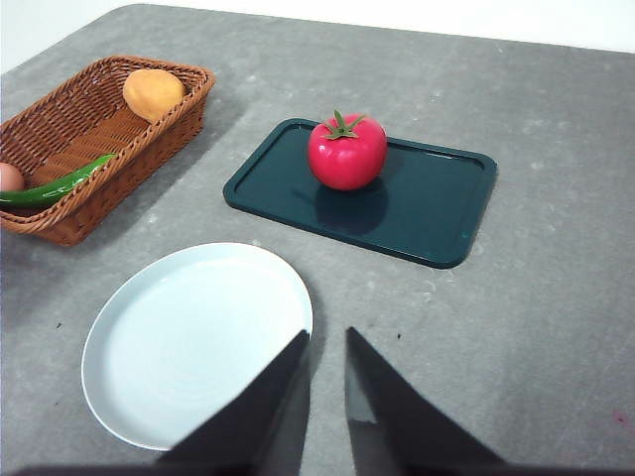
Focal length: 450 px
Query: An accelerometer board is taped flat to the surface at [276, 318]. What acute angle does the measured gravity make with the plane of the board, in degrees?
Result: about 84°
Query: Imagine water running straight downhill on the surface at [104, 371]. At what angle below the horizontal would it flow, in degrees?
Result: about 35°
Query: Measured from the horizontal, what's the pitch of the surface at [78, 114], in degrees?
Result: about 71°
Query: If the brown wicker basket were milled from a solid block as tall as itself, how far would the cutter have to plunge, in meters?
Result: about 0.051m
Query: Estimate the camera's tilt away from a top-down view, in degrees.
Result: about 42°
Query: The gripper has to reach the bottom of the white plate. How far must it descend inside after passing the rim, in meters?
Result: about 0.014m
